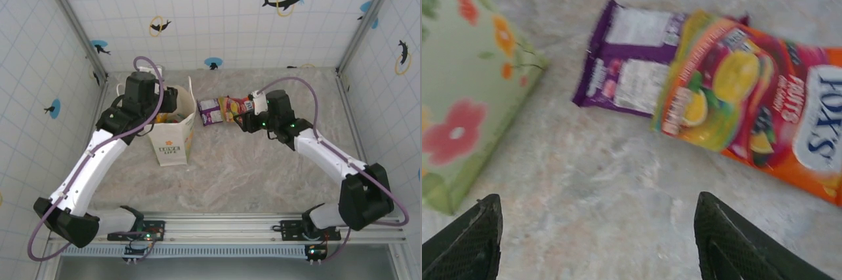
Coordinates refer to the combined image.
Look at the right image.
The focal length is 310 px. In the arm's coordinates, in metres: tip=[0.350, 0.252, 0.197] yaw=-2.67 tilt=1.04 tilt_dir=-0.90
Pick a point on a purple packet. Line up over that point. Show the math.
Purple packet: pixel (629, 69)
Going straight down, the gripper lands at: (673, 256)
Gap right in the image ≈ -0.017 m
Gap up in the image ≈ 0.166 m
Image right, in the arm's axes = (cos(yaw), sin(yaw)) = (cos(-2.67), sin(-2.67)) = (-0.891, -0.454)
Image up, in the arm's axes = (-sin(yaw), cos(yaw)) = (0.454, -0.891)
Move = gap right * image right + gap up * image up = -0.017 * (-0.891, -0.454) + 0.166 * (0.454, -0.891) = (0.091, -0.140) m
Target = tip + move = (0.350, 0.252) + (0.091, -0.140) = (0.441, 0.112) m
Length of the move = sqrt(0.091^2 + (-0.140)^2) = 0.167 m
Lined up already (within 0.02 m)? 0.167 >= 0.02, so no
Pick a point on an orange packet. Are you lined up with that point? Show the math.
Orange packet: pixel (764, 112)
Going straight down, the gripper lands at: (673, 256)
Gap right in the image ≈ 0.088 m
Gap up in the image ≈ 0.097 m
Image right, in the arm's axes = (cos(yaw), sin(yaw)) = (cos(-2.67), sin(-2.67)) = (-0.891, -0.454)
Image up, in the arm's axes = (-sin(yaw), cos(yaw)) = (0.454, -0.891)
Move = gap right * image right + gap up * image up = 0.088 * (-0.891, -0.454) + 0.097 * (0.454, -0.891) = (-0.034, -0.126) m
Target = tip + move = (0.350, 0.252) + (-0.034, -0.126) = (0.316, 0.126) m
Length of the move = sqrt((-0.034)^2 + (-0.126)^2) = 0.131 m
Lined up (within 0.02 m)? 0.131 >= 0.02, so no
